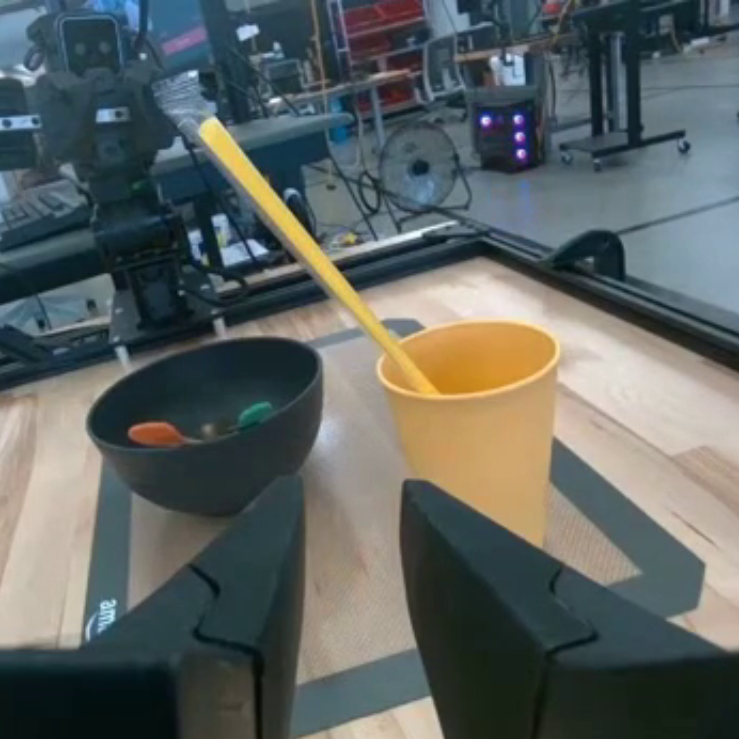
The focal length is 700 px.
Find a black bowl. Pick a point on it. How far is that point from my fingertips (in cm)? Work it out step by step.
Where the fingertips would meet: pixel (358, 508), depth ≈ 10.9 cm
Black bowl: pixel (203, 479), depth ≈ 37.2 cm
Forward = object depth − fingertip depth = 37.2 − 10.9 = 26.3 cm
Right of the fingertips ≈ -5.7 cm
Down from the fingertips ≈ 2.9 cm
Total distance = √(forward² + right² + down²) = √(26.3² + (-5.7)² + 2.9²) = 27.1 cm
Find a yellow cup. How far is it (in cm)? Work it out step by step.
Location: (473, 430)
Edges: (395, 423), (551, 435)
Apparent size = √((551 − 395)² + (435 − 423)²) = 156 px
Physical size ≈ 6.7 cm
Distance from the camera = focal length × physical size / apparent size = 700 × 6.7 / 156 = 30.1 cm
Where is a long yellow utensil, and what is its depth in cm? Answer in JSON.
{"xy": [231, 161], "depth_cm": 19.6}
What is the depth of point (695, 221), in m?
3.266
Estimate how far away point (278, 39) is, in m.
4.855
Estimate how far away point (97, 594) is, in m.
0.385
